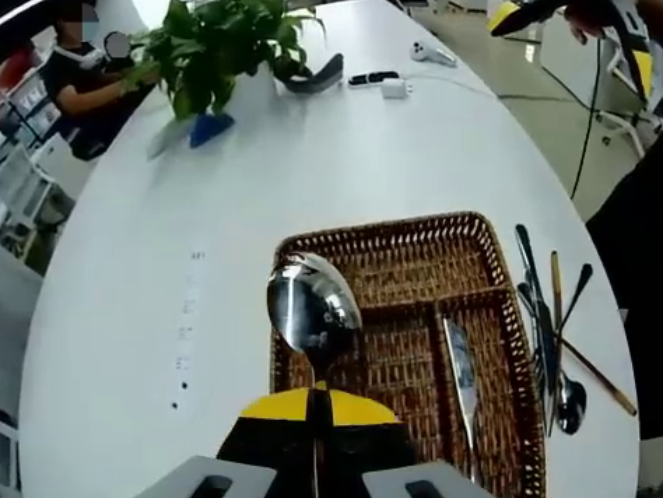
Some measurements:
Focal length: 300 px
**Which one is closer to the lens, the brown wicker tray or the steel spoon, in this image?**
The steel spoon, it seems.

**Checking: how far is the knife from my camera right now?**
About 26.6 cm.

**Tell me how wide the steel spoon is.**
roughly 5.3 cm

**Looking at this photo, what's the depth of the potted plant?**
Somewhere near 39.5 cm.

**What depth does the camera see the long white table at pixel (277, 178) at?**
Roughly 48.9 cm from the viewpoint.

